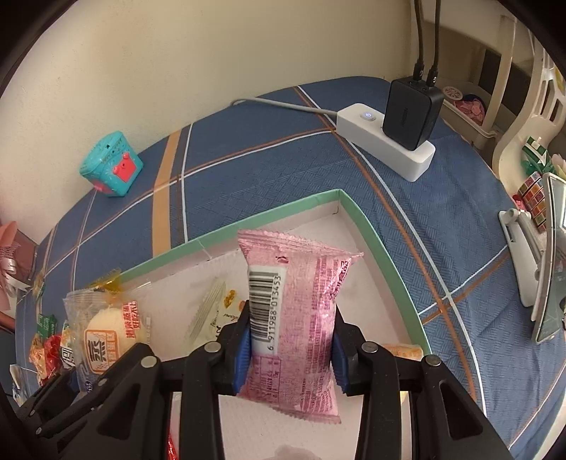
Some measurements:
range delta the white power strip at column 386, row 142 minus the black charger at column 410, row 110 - 47 mm
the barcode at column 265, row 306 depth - 95 mm
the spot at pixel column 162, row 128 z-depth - 301 mm
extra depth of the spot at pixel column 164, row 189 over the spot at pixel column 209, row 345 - 158 mm
